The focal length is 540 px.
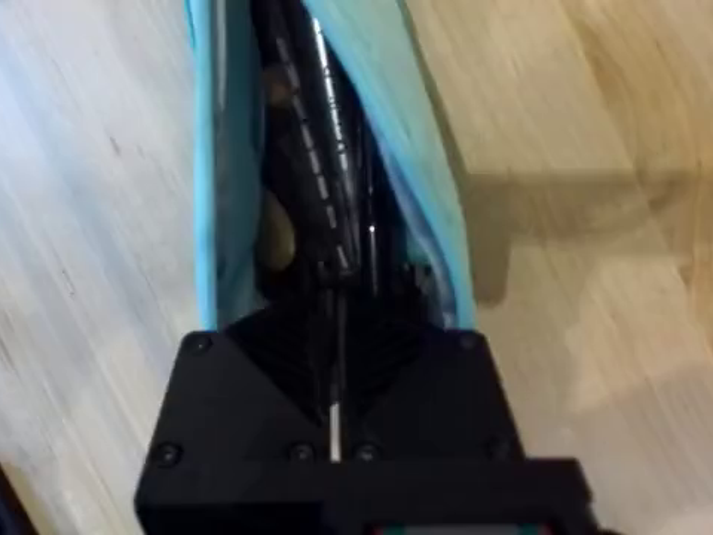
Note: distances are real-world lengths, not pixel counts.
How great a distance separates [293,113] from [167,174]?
8.4 cm

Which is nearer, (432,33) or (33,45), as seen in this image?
(432,33)

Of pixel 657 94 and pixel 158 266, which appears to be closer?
pixel 657 94

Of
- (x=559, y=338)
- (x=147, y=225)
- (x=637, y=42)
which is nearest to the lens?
(x=637, y=42)

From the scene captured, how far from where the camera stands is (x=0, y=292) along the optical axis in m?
0.297

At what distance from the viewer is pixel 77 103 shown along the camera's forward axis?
0.266 meters

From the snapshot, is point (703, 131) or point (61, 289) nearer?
point (703, 131)

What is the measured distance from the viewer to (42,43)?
26.3 centimetres

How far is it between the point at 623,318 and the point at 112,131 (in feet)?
0.841

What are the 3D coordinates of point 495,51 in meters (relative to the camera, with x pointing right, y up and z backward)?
(0.058, 0.091, -0.230)

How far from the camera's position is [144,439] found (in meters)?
0.300

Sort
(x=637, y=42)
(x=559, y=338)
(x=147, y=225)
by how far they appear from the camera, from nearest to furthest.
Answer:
(x=637, y=42) < (x=559, y=338) < (x=147, y=225)

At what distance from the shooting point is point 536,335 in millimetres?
251

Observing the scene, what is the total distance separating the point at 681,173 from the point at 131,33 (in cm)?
25.3

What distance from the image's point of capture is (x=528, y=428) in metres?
0.261

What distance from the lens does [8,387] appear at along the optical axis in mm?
310

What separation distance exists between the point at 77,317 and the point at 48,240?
0.045 metres

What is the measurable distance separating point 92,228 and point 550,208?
0.740 ft

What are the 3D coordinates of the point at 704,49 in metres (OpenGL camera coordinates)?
(0.136, 0.085, -0.218)

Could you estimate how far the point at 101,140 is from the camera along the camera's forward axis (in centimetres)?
26.8

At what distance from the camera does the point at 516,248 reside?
0.245 meters

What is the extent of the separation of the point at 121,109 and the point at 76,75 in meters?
0.029

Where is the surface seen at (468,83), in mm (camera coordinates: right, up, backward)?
(48, 79, -234)
